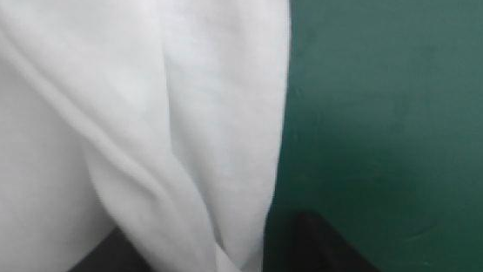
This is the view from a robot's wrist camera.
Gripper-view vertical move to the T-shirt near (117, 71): Up.
